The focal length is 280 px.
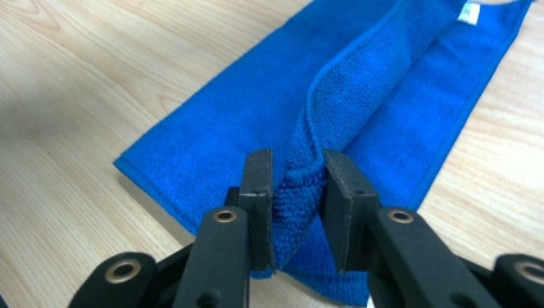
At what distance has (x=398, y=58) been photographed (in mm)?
172

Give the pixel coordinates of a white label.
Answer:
[471,12]

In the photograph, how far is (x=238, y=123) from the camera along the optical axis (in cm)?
17.1

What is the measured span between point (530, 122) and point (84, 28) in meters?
0.350

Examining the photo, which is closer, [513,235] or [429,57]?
[513,235]

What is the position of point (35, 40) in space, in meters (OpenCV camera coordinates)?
(-0.203, -0.097, 0.238)

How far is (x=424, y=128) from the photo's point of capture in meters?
0.174

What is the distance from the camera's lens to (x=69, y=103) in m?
0.196

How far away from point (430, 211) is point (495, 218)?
0.107ft

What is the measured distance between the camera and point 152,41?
9.16 inches

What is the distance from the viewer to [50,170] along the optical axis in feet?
0.547

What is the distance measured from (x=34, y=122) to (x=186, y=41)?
12.4 centimetres

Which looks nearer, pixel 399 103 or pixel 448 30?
pixel 399 103

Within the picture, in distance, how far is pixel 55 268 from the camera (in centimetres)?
13.6

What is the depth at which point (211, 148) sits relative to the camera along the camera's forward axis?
0.529ft

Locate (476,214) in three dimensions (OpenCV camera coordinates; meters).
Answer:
(0.108, 0.032, 0.145)

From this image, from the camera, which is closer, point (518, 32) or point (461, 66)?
point (461, 66)

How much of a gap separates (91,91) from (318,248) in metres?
0.193

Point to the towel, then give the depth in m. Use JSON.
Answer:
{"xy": [244, 116], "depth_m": 0.174}
